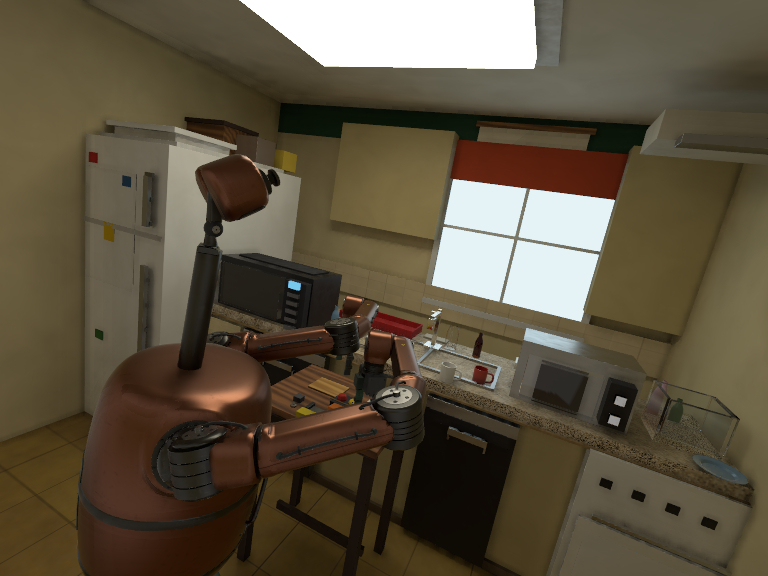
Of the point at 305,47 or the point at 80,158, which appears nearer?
the point at 305,47

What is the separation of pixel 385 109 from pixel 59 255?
255.3cm

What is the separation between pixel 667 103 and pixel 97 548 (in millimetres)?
2953

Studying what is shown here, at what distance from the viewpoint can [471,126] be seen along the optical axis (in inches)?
112.85

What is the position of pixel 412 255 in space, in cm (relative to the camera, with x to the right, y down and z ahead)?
(24.9, -28.4, 319.8)

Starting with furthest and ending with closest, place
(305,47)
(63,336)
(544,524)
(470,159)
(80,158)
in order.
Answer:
(470,159) → (63,336) → (80,158) → (305,47) → (544,524)

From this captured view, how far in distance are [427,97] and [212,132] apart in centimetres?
157.5

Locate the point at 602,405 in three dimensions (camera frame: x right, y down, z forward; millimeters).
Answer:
(964, 519, 1614)

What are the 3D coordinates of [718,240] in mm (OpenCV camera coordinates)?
(2016, -286, 2205)

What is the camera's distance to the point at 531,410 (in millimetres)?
1713

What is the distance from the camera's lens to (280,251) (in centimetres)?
293.3

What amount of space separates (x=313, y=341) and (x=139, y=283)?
1561 mm

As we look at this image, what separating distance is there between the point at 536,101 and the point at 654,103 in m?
0.637

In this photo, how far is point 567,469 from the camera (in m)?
1.692

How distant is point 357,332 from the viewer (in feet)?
3.688

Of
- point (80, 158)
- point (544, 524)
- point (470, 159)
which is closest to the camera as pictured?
point (544, 524)

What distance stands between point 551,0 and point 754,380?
1740mm

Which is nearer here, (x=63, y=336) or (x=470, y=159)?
(x=63, y=336)

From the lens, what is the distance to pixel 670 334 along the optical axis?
2.514 m

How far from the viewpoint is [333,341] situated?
1087mm

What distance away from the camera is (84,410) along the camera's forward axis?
255.8 centimetres

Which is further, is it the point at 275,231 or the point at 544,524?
the point at 275,231

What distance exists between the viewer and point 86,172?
2228 mm
